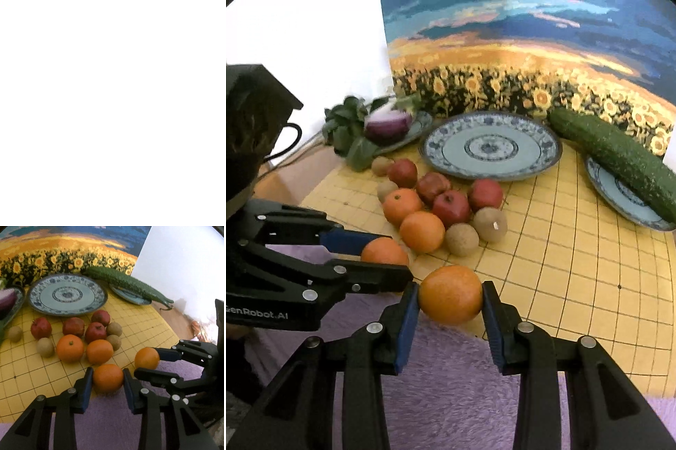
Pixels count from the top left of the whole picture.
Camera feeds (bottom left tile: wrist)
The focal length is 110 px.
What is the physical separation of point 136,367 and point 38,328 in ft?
0.456

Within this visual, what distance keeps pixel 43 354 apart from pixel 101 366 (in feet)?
0.244

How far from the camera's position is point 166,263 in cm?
30.8

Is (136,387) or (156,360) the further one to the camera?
(156,360)

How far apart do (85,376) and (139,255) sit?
443 mm

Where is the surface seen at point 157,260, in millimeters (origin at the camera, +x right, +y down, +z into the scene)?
(189, -313, 311)

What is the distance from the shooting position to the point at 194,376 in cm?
19.7

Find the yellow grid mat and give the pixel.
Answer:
[16,372]

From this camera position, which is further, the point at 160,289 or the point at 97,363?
the point at 160,289

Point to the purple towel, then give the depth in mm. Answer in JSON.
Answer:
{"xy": [111, 424], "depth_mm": 93}

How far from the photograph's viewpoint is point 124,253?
272mm

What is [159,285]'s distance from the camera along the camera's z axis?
393 millimetres

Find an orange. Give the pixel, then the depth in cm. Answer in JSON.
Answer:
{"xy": [108, 378], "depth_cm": 10.0}

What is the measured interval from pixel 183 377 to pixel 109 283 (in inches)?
11.84

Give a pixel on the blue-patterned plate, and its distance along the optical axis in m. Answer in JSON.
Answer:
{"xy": [67, 295], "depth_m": 0.201}

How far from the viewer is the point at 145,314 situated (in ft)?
0.887

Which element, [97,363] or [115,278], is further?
[115,278]

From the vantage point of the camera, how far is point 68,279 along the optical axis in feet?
0.772

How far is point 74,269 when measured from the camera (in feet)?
0.796

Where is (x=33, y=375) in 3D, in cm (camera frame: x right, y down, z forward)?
(-9.8, 4.5, 9.9)

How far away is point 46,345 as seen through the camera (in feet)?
0.359
